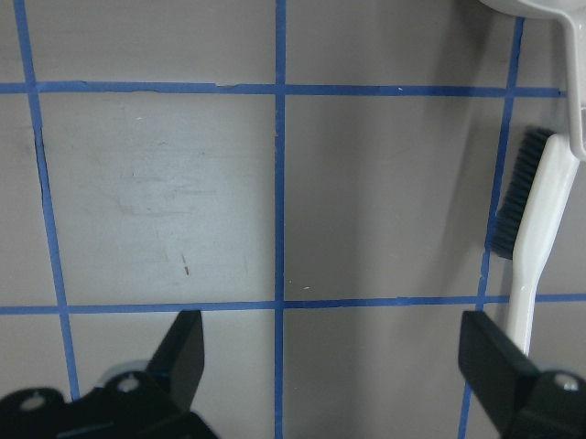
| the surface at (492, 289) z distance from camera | 503 mm |
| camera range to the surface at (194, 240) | 459 mm |
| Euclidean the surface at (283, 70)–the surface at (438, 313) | 325 mm |
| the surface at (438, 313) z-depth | 506 mm |
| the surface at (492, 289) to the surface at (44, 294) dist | 504 mm |
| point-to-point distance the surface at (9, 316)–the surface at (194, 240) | 221 mm |
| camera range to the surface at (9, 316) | 466 mm |
